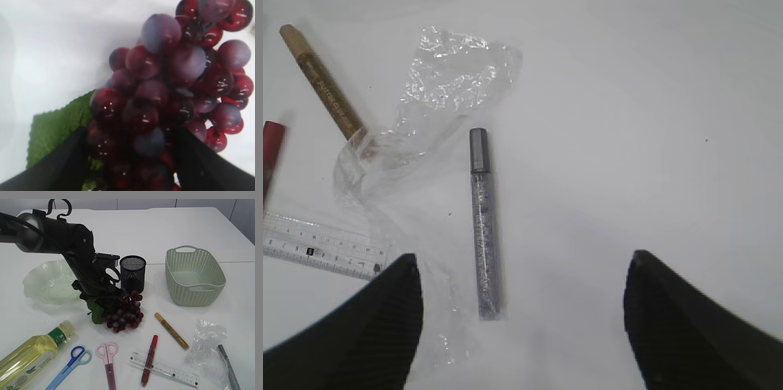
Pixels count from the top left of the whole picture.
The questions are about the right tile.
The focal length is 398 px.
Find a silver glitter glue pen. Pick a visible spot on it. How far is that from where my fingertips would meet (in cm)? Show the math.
Where the fingertips would meet: at (521, 263), depth ≈ 12.1 cm
Silver glitter glue pen: at (484, 223), depth ≈ 26.7 cm
Forward = object depth − fingertip depth = 26.7 − 12.1 = 14.6 cm
Right of the fingertips ≈ -2.6 cm
Down from the fingertips ≈ 0.4 cm
Total distance = √(forward² + right² + down²) = √(14.6² + (-2.6)² + 0.4²) = 14.8 cm
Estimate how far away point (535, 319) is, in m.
0.26
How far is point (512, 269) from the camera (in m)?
0.27
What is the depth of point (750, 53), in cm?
27.3
